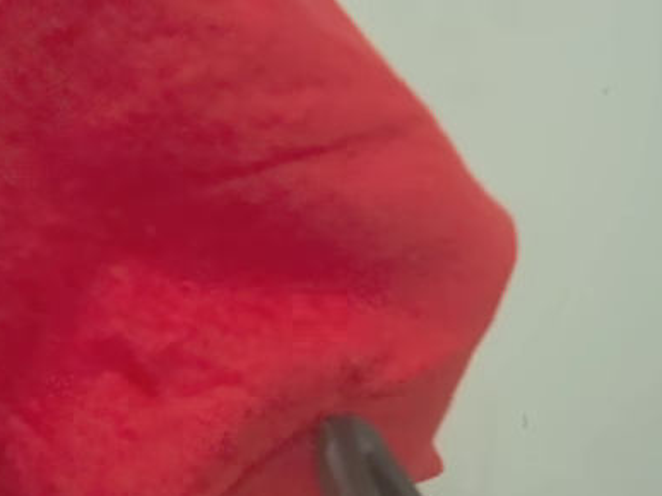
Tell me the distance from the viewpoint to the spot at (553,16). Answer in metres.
Roughly 0.589 m
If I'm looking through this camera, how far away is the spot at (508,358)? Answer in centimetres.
Roughly 68.0 cm
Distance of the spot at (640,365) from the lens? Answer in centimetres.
Roughly 61.7 cm
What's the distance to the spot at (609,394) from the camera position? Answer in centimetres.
Roughly 63.8 cm
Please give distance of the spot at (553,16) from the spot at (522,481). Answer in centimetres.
Roughly 35.7 cm
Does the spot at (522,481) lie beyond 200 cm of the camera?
No
